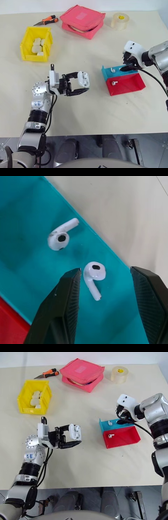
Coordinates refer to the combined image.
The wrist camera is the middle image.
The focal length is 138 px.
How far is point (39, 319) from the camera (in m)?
0.06
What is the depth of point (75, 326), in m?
0.07
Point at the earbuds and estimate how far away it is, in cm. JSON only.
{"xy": [93, 273], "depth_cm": 13.6}
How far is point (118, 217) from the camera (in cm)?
17.1
